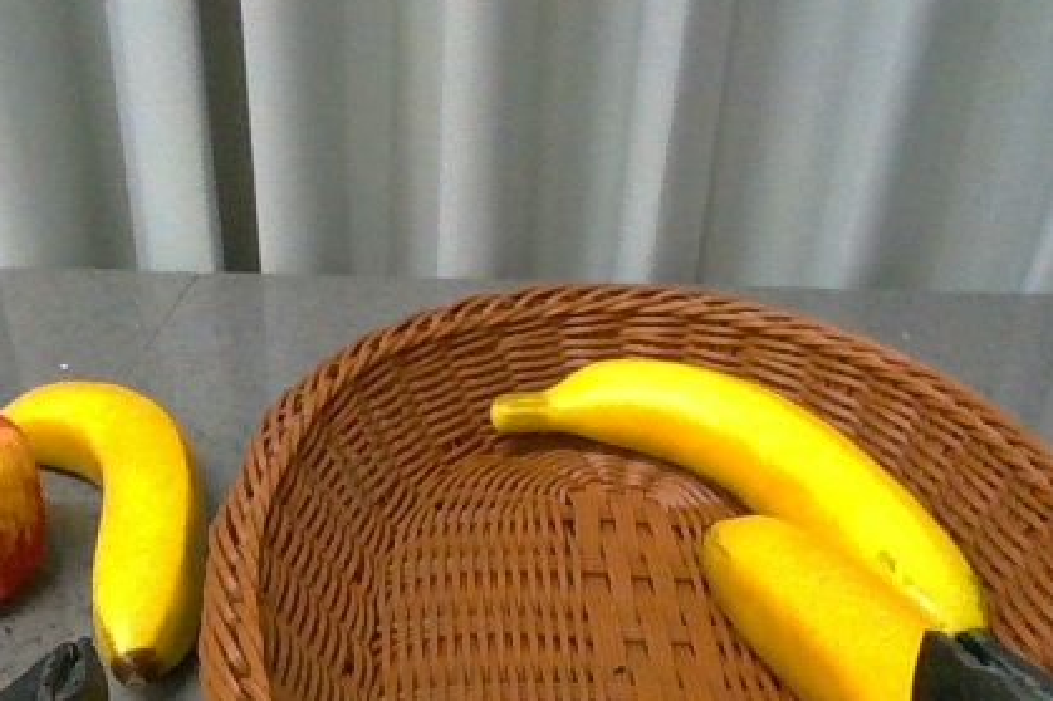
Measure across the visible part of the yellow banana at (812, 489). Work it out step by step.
Actual span ≈ 15.8 cm
Edge pixels: (566, 379), (963, 557)
Span in the image = sqrt((963 - 566)^2 + (557 - 379)^2) = 435 px
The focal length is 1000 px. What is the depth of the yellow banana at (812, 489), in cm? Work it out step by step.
Depth = focal length * actual span / span in the image = 1000 * 15.8 / 435 = 36.3 cm
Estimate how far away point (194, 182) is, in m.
0.62
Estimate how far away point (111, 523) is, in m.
0.34
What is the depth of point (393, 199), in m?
0.64
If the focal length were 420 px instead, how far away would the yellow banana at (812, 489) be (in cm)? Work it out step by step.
Depth = focal length * actual span / span in the image = 420 * 15.8 / 435 = 15.3 cm
